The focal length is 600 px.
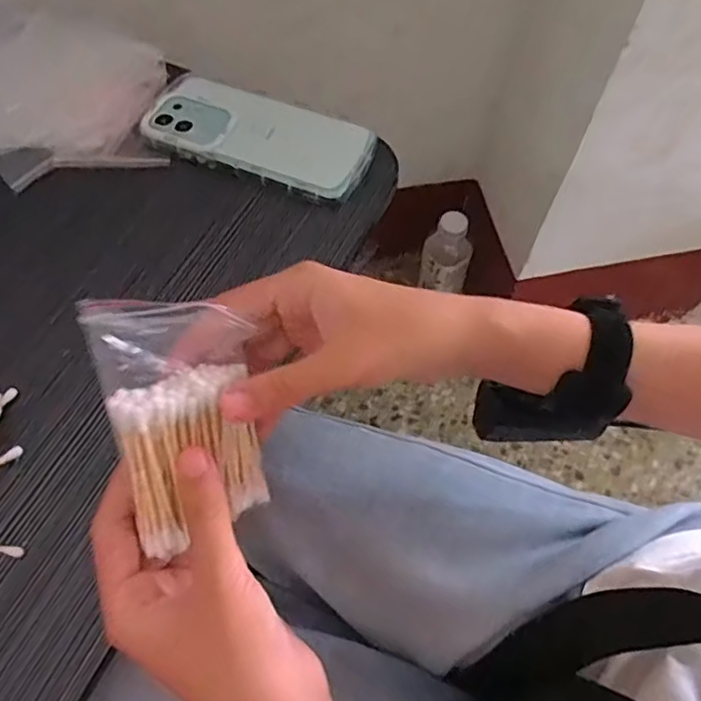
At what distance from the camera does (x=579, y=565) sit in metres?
0.344

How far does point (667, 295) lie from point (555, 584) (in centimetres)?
72.2

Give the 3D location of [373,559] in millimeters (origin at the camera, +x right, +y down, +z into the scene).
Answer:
(13, 120, 344)

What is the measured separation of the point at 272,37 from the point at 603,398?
533 millimetres

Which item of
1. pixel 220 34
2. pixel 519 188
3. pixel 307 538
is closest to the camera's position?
pixel 307 538

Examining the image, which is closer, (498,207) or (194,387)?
(194,387)

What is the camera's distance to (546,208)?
68.6cm

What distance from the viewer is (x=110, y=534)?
0.251 metres

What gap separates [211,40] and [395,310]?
48.5 centimetres

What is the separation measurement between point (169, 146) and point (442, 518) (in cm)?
32.3

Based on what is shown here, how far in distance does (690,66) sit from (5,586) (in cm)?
65.1

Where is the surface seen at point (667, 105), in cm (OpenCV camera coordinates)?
(29.6, -22.9, 56.1)

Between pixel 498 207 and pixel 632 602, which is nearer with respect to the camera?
pixel 632 602

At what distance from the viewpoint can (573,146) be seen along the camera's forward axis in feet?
2.004

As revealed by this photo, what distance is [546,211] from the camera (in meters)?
0.686

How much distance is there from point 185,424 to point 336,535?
13.3cm

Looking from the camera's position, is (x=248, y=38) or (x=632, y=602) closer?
(x=632, y=602)

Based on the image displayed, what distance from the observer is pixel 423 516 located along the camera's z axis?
0.355 metres

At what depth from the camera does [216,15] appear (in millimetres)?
598

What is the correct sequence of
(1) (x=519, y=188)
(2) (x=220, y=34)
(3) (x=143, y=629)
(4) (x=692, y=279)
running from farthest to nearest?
1. (4) (x=692, y=279)
2. (1) (x=519, y=188)
3. (2) (x=220, y=34)
4. (3) (x=143, y=629)

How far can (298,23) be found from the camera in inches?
24.74

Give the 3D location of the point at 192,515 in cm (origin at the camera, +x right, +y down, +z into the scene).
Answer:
(-6.5, 6.8, 24.8)

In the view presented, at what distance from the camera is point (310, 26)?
24.96 inches
